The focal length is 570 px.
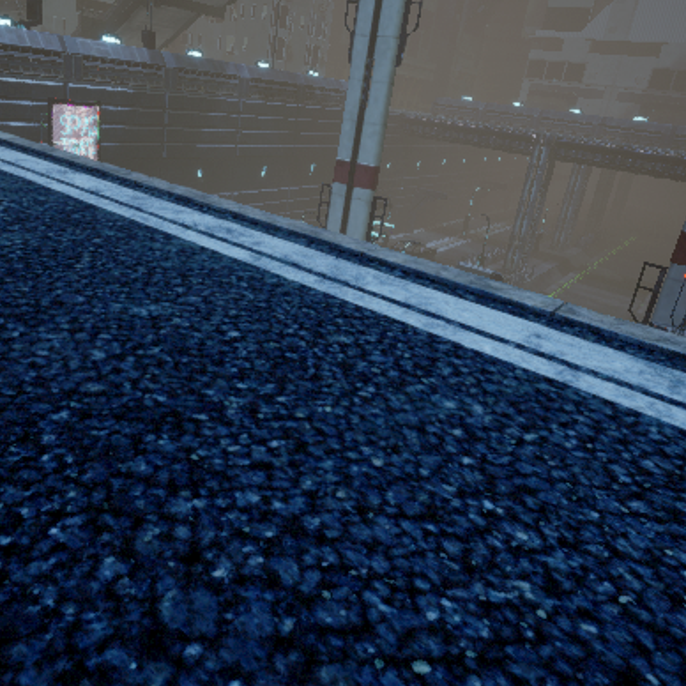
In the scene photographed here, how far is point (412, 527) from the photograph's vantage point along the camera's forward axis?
4.96 ft

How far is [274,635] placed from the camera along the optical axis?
116 centimetres

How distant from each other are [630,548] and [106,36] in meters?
33.6

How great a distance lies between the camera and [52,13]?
40.0 m

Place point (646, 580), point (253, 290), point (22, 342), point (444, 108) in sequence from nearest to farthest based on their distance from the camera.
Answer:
point (646, 580) → point (22, 342) → point (253, 290) → point (444, 108)

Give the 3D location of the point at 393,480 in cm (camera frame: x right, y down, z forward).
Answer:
(13, 38, 167)

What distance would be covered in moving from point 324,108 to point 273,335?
4295cm

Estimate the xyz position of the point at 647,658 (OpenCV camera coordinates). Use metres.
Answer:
(0.61, 0.63, 1.29)

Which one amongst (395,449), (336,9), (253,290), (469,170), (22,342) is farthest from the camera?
(336,9)

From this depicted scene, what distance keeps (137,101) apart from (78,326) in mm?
30681

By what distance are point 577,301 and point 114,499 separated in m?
53.0

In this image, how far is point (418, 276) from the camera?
142 inches

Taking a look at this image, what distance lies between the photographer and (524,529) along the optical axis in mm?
1584

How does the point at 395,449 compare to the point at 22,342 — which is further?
the point at 22,342

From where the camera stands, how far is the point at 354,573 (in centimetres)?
134

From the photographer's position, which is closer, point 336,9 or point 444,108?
point 444,108

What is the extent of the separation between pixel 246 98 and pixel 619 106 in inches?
2439

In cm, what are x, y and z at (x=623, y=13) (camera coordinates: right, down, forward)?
(3638, -4334, 7314)

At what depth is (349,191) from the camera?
25828 millimetres

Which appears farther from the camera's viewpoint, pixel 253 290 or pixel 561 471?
pixel 253 290

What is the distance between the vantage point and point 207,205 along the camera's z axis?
450cm

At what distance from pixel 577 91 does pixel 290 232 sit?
290ft

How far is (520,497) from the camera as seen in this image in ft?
5.59
